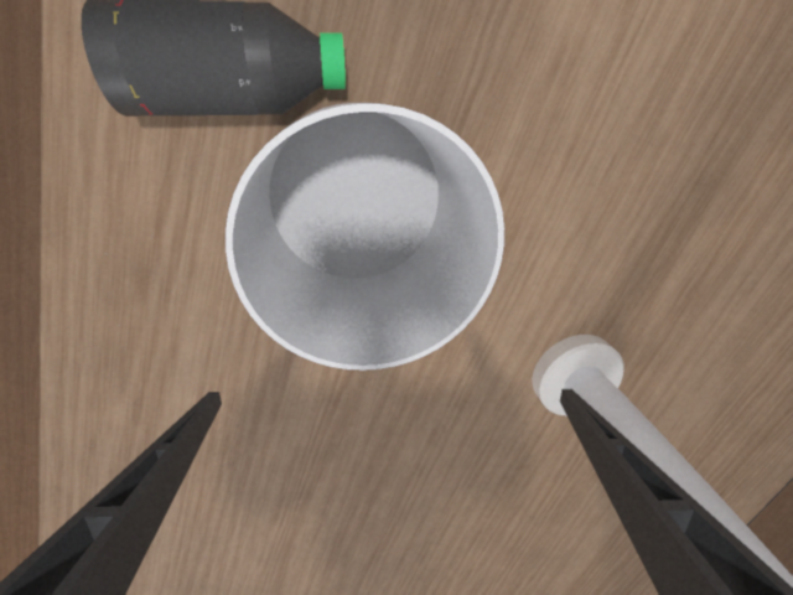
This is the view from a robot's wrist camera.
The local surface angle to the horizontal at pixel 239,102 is 49°.
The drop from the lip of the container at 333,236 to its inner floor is 123mm.
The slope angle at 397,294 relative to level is 89°.
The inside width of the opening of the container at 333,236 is 133mm.
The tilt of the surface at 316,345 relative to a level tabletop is 90°.
